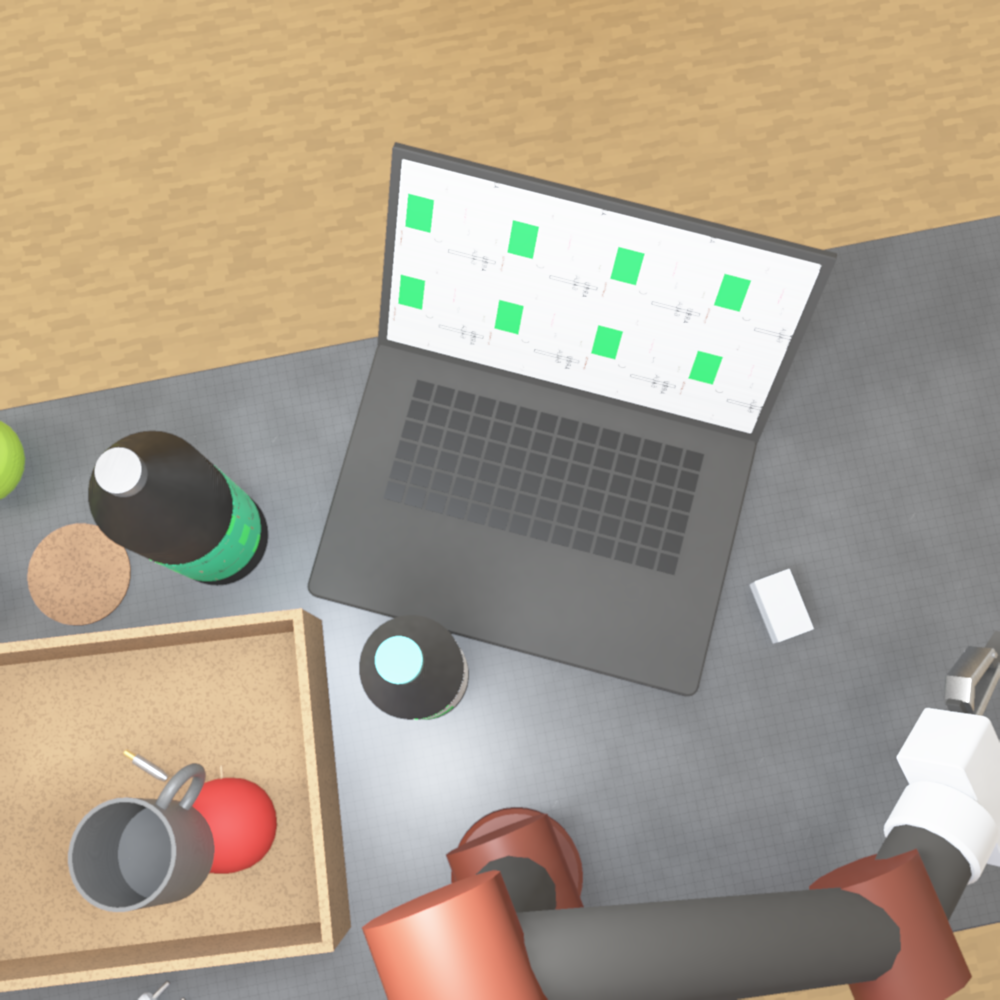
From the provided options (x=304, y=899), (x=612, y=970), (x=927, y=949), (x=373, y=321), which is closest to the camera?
(x=612, y=970)

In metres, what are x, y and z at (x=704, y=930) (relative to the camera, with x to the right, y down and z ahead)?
(0.125, 0.263, 0.807)

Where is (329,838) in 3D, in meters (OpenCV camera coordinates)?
(-0.135, 0.267, 1.044)

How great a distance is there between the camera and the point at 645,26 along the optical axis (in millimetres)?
2231

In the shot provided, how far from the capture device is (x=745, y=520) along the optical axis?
1170 mm

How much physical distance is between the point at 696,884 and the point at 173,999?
1.472ft

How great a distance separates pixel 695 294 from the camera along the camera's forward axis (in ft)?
3.47

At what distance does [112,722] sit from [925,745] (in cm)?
66.9

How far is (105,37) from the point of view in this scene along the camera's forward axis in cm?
223.0

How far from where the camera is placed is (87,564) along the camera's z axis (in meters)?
1.16

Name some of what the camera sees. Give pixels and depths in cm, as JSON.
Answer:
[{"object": "laptop", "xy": [560, 417], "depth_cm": 117.3}, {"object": "block", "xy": [781, 606], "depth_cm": 113.2}]

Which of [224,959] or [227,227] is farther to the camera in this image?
[227,227]

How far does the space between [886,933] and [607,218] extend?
55.5 centimetres

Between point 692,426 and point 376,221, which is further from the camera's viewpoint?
point 376,221

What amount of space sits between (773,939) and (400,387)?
0.57 metres

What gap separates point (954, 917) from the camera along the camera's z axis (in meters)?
1.11

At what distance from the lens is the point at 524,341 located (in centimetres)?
114.0

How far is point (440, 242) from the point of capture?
107.8 cm
